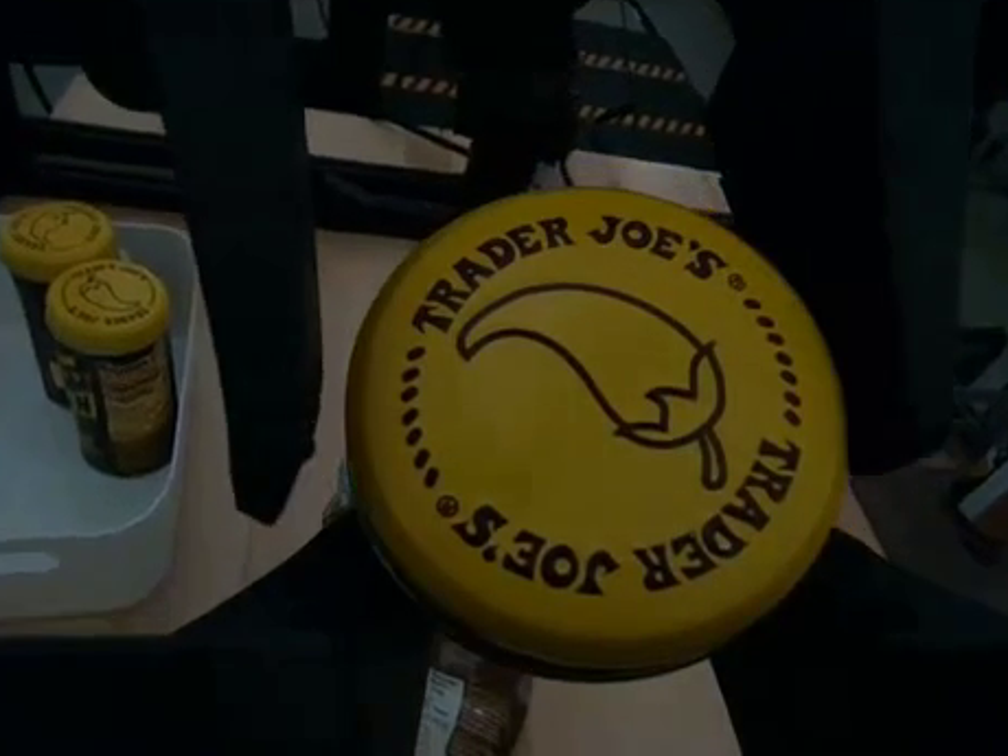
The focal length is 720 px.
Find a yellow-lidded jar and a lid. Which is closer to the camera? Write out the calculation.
Yellow-lidded jar: at (110, 303), depth ≈ 31.0 cm
Lid: at (597, 461), depth ≈ 6.6 cm
Depths: 6.6 < 31.0
Answer: lid
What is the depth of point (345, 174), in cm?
58.4
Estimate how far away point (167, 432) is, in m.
0.367
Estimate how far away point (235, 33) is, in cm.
6.5
